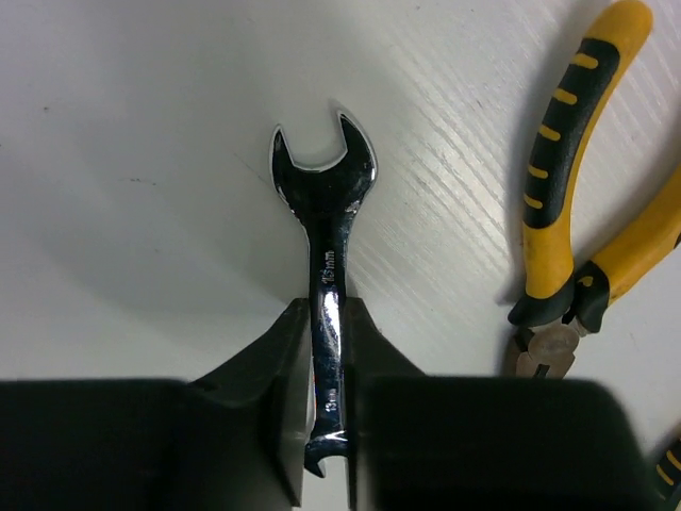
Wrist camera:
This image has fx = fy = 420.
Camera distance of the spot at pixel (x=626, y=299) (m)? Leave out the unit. 0.148
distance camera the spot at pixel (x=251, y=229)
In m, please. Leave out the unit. 0.134
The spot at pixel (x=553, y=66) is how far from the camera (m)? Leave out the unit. 0.111
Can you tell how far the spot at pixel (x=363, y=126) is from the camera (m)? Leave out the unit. 0.118
